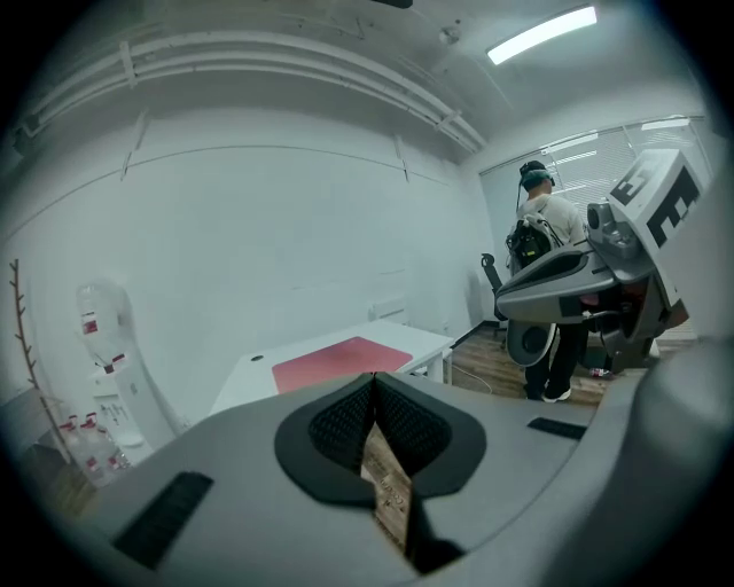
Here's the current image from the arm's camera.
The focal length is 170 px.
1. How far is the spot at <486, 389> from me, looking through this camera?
about 109.4 centimeters
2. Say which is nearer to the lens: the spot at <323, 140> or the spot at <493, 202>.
the spot at <323, 140>
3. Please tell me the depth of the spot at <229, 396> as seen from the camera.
about 40.6 centimeters
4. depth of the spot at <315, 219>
about 108.8 centimeters
